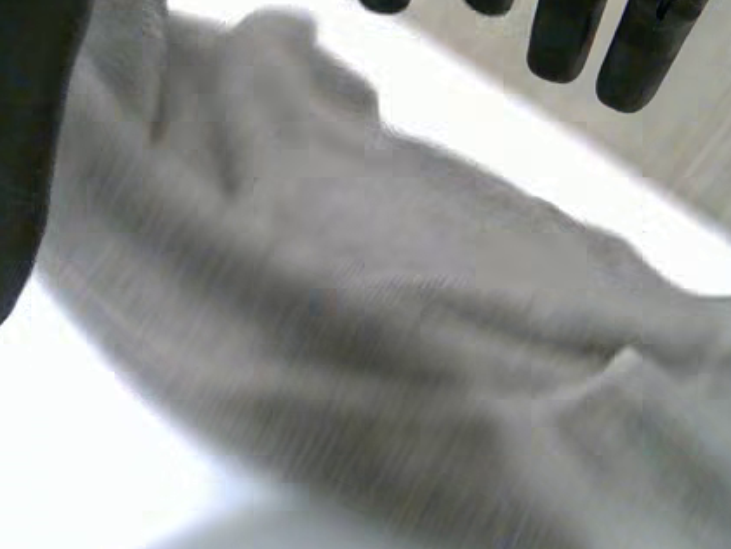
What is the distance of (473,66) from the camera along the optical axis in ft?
2.85

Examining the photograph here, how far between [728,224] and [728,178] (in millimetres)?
46

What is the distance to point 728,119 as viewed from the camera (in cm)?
66.2

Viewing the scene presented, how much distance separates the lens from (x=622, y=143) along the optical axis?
741mm

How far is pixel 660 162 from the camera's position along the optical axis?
71.4 centimetres

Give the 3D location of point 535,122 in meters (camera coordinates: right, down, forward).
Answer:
(0.193, -0.172, 0.772)

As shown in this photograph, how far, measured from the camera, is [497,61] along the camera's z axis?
84.5 centimetres

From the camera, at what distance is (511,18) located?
2.694 feet

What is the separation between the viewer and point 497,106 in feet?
2.52

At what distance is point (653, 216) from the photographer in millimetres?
648

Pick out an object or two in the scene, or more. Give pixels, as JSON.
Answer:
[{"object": "towel", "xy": [415, 346]}]

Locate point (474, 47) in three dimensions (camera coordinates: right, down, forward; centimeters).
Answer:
(14.0, -28.9, 86.6)
